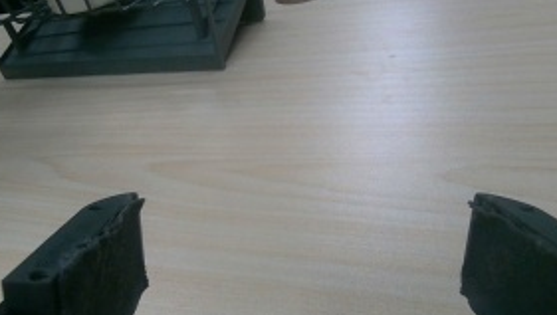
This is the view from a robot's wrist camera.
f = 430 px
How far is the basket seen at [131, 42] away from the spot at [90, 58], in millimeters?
The distance is about 39 mm.
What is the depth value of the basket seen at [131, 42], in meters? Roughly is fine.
That's 0.37 m.
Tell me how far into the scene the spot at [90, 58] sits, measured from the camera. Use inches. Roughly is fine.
About 15 in.
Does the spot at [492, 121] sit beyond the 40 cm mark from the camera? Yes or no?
no
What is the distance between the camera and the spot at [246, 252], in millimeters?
It's roughly 190 mm from the lens.
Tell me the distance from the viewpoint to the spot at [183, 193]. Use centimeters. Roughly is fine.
Its depth is about 23 cm.
